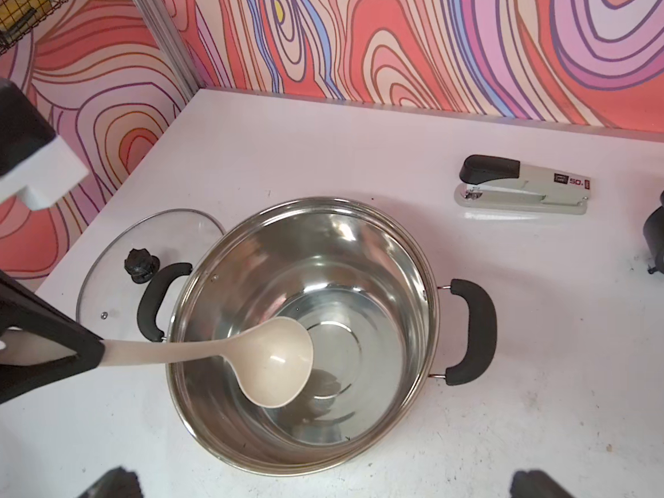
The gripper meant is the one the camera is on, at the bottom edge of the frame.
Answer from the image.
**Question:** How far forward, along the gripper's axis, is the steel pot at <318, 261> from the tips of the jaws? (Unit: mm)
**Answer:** Still 361 millimeters.

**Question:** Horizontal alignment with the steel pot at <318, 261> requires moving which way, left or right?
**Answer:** Left, I think.

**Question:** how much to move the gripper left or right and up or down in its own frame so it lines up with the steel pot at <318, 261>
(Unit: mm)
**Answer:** The gripper should go 20 millimeters left and 108 millimeters down.

